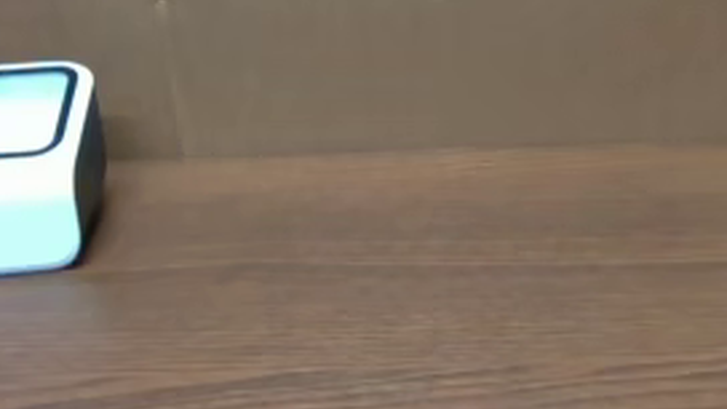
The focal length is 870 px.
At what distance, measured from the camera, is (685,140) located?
0.628 m

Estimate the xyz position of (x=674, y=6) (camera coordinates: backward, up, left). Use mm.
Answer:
(-586, 138, -217)

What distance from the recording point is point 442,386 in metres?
0.396

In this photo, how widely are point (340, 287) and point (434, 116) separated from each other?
7.88 inches

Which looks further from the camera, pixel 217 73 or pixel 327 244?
pixel 217 73

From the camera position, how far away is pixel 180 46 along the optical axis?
623 millimetres

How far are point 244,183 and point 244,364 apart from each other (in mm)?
211

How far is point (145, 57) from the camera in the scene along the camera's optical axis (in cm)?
62.7

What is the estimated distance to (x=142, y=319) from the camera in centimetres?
46.5

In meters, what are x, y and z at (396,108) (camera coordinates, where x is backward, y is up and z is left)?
(-0.632, 0.070, -0.026)

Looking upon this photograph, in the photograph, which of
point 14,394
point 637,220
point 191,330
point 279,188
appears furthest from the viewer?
point 279,188

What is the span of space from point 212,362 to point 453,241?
16.4 centimetres

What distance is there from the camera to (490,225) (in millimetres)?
531

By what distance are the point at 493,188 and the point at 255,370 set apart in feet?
0.754

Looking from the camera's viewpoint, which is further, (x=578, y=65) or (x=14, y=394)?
(x=578, y=65)

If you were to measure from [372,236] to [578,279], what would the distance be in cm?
12.7

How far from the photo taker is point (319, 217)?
0.553 meters

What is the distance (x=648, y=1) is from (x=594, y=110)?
0.086 metres

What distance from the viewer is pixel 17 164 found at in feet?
1.639

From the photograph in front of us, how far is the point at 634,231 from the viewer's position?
0.512 metres

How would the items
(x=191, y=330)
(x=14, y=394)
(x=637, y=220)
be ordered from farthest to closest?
1. (x=637, y=220)
2. (x=191, y=330)
3. (x=14, y=394)

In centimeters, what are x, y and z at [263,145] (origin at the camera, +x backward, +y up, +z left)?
(-65.2, 4.4, 7.3)
